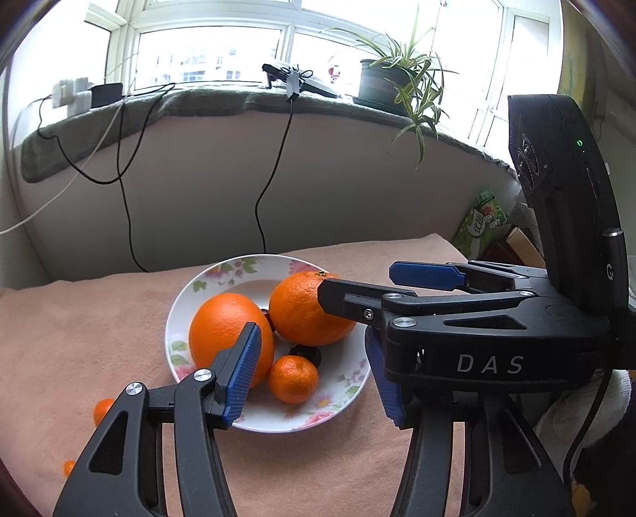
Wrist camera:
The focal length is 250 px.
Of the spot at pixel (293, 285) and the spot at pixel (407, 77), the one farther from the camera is the spot at pixel (407, 77).
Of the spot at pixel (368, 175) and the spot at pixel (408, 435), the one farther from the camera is the spot at pixel (368, 175).
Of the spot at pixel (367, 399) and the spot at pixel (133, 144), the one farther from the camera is the spot at pixel (133, 144).
